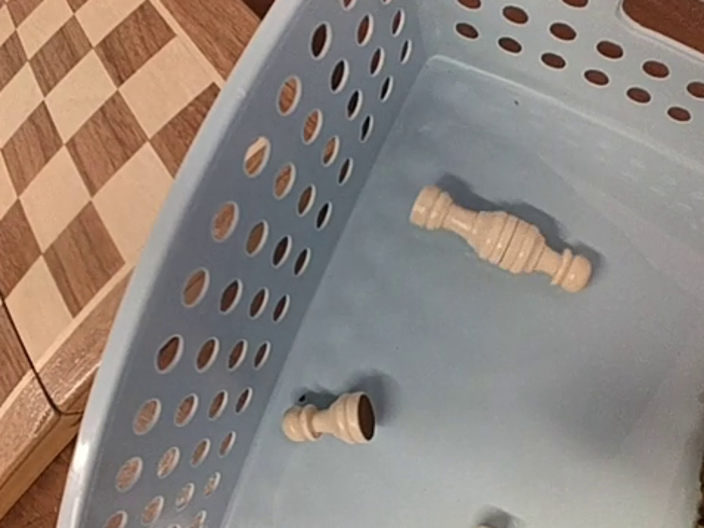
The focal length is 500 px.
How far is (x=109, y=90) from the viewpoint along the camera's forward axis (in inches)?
6.69

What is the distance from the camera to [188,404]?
0.114 m

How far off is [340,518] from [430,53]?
0.163 m

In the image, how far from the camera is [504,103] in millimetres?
162

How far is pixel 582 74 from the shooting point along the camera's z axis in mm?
138

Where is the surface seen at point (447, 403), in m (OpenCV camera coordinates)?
(0.030, 0.044, 0.151)

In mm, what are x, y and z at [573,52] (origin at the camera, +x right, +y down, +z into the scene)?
(65, -65, 131)

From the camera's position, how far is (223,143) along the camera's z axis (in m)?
0.090

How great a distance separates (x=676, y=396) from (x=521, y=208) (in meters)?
0.082

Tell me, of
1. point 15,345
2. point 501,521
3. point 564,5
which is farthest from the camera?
point 15,345

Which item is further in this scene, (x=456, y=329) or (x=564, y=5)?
(x=456, y=329)

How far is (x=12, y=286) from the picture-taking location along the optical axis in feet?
0.544

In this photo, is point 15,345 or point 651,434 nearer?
point 651,434

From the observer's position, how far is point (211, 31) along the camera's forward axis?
0.540 ft

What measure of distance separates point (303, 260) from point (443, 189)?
0.052m

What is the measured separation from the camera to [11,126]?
0.180 meters

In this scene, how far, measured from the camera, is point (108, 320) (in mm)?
154

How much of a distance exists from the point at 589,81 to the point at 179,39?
0.474 feet

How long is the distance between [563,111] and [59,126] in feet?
0.623

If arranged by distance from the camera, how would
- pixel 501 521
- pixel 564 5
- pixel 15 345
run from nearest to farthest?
pixel 564 5
pixel 501 521
pixel 15 345

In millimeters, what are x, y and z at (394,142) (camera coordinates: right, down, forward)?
(14, -42, 168)

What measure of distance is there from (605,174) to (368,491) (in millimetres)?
132
